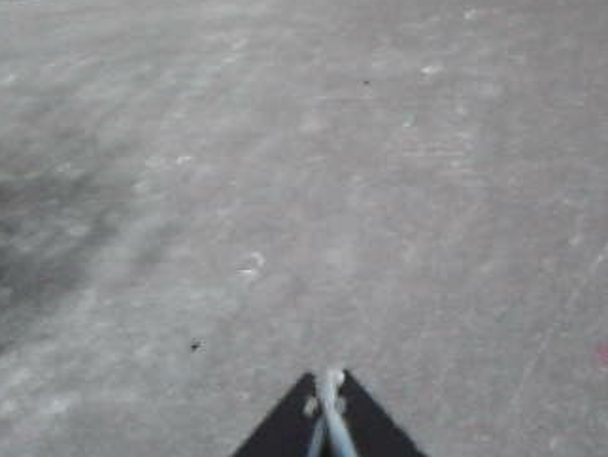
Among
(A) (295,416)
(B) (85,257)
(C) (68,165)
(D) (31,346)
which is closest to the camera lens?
(A) (295,416)

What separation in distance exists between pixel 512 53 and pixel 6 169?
1.024 feet

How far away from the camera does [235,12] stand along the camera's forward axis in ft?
2.23

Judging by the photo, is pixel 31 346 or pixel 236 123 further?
pixel 236 123

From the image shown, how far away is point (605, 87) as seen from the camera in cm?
44.8

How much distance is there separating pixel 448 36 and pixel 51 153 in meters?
0.26

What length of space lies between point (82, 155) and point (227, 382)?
24.2 cm

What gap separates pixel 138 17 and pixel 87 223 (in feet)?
1.08

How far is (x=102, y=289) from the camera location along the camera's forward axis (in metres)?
0.39

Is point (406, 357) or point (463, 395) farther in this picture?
point (406, 357)

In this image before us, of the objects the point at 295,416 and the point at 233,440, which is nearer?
the point at 295,416

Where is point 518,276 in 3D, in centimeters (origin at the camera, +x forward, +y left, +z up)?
(33.4, -8.5, -1.9)

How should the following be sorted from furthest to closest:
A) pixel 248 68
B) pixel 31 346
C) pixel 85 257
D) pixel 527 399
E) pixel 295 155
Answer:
1. pixel 248 68
2. pixel 295 155
3. pixel 85 257
4. pixel 31 346
5. pixel 527 399

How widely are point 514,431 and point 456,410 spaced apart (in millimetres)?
21

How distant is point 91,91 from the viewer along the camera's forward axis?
599 mm

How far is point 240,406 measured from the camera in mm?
308

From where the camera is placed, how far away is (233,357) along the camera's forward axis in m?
0.33

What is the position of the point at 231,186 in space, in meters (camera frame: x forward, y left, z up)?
(0.445, 0.038, 0.022)

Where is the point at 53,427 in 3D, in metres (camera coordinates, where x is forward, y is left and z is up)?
(0.321, 0.093, -0.074)

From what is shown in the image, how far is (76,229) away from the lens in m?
0.44

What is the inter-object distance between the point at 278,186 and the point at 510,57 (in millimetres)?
173

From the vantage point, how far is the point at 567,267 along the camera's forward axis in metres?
0.33

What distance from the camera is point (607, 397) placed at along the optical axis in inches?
10.82
